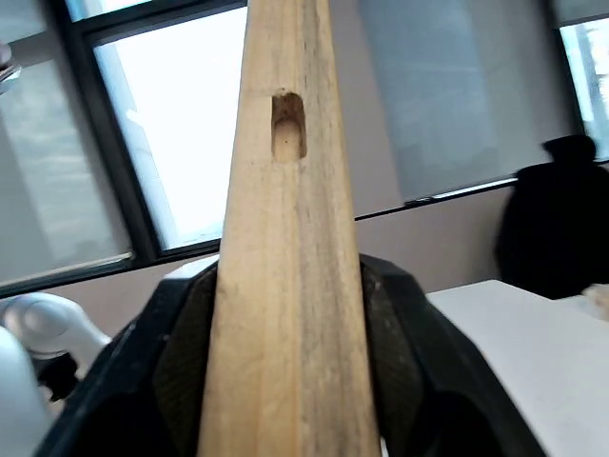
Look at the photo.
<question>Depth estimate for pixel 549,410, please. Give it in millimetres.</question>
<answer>About 384mm.</answer>
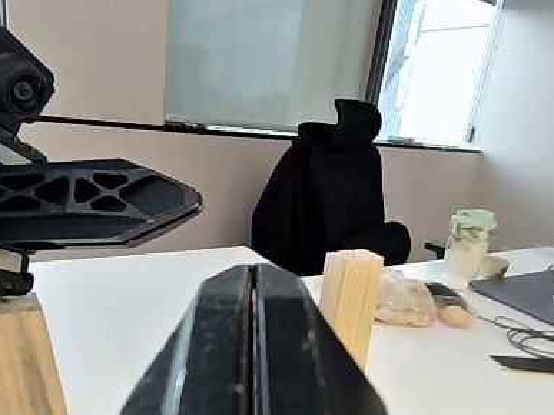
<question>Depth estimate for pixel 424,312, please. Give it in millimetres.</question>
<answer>About 643mm.</answer>
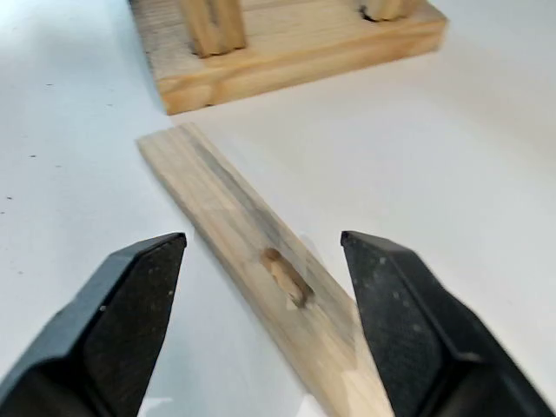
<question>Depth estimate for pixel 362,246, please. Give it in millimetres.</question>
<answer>About 85mm.</answer>
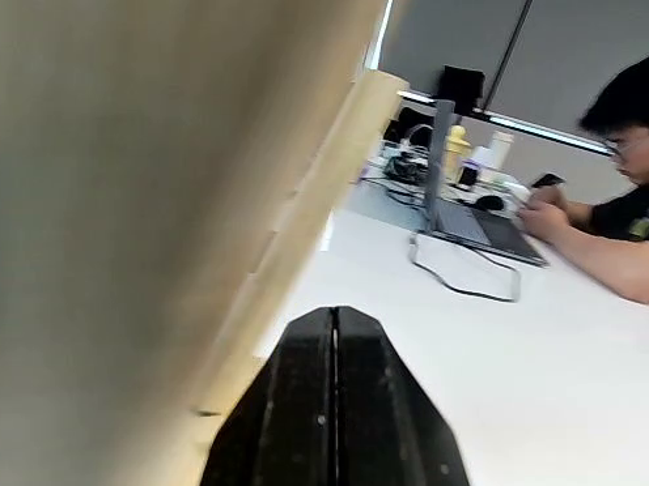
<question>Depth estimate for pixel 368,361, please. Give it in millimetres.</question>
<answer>About 68mm.</answer>
